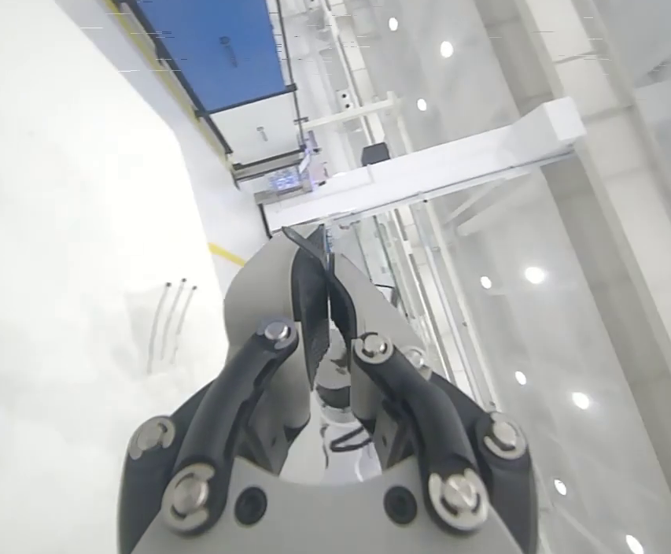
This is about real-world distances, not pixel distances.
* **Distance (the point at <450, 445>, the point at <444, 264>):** 17.7 feet
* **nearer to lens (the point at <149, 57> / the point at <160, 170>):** The point at <160, 170>
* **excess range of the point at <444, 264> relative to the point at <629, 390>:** 6.7 feet
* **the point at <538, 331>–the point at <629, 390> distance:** 3.2 feet
